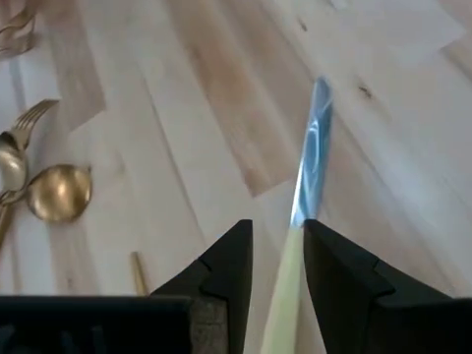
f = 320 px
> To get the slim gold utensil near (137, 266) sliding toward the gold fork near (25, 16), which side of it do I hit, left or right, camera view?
right
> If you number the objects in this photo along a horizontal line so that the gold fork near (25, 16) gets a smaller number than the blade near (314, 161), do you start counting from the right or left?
left
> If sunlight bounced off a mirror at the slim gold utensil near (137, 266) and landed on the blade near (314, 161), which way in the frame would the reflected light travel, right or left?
right
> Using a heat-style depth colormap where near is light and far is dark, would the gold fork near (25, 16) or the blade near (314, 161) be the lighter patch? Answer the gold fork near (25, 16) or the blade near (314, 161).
the blade
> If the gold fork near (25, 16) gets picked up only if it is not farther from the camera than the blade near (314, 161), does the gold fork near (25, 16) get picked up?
no
